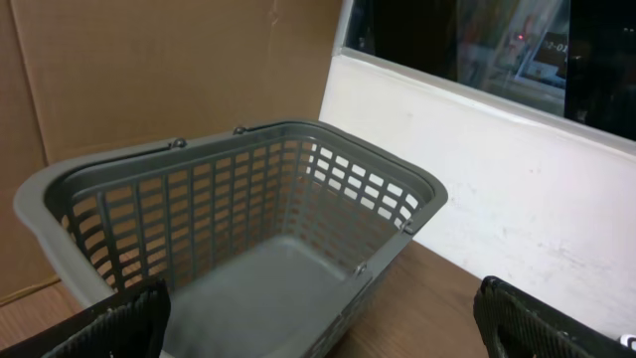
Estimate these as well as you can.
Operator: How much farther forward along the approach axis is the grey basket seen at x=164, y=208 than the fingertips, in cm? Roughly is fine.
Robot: 29 centimeters.
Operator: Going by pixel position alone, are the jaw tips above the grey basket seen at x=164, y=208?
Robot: No.
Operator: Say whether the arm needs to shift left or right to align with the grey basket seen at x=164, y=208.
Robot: Left.
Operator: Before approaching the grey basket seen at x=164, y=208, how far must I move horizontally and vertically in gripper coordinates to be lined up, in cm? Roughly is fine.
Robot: Left 20 centimeters, down 14 centimeters.
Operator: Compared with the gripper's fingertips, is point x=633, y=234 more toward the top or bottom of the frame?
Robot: Top.
